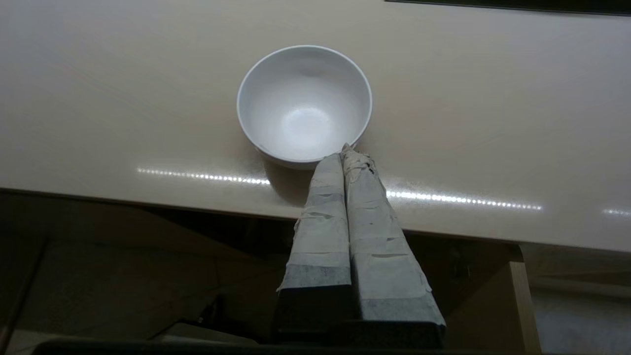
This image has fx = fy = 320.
Q: How far away does the dish @ (301, 105) sit from the point where this was shot in inches? Just the number.
A: 12.9
Q: Depth reading at point (117, 33) in inches? Just the number.
A: 15.3
Q: How far from the camera would you say point (451, 38) is in inches? Just the number.
A: 14.9
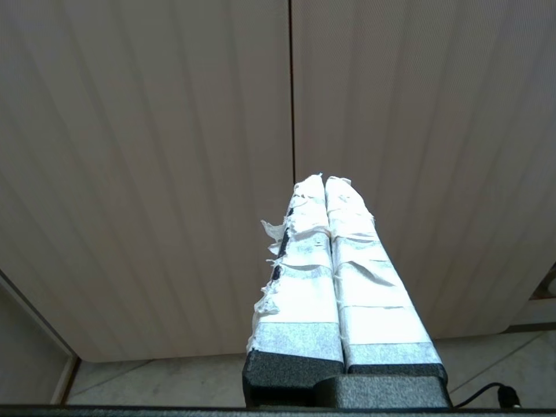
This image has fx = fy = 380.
Q: How far away does point (465, 92) sit from the point where this was shot in inches? Just the number.
A: 15.0
Q: Depth reading at the shut doors @ (153, 145) in inches? Just the number.
A: 16.2
Q: How far from the camera would you say point (85, 75) is in inches? Just the number.
A: 14.0
